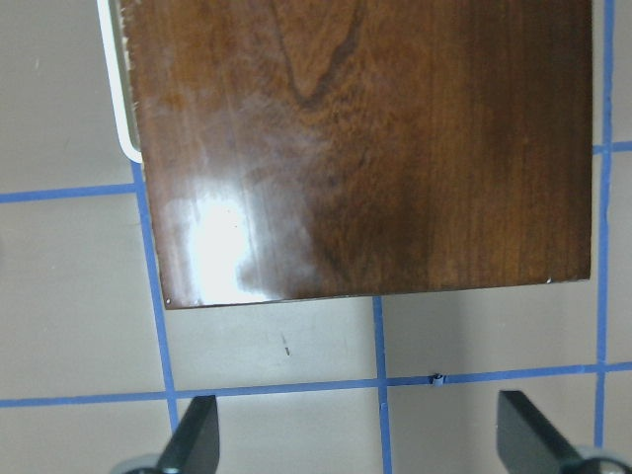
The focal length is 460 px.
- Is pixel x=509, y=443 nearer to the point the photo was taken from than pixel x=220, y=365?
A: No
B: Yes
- B
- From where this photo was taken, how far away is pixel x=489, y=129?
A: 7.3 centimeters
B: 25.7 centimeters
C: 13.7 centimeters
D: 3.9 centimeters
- B
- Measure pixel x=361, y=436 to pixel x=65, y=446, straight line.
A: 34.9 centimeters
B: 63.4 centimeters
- A
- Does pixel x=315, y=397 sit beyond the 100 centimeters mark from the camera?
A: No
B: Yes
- A
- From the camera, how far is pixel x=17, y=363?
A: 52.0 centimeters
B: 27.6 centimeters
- A
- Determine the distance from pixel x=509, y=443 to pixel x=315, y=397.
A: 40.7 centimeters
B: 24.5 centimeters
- A
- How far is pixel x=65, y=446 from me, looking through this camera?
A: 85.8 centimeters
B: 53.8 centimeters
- B
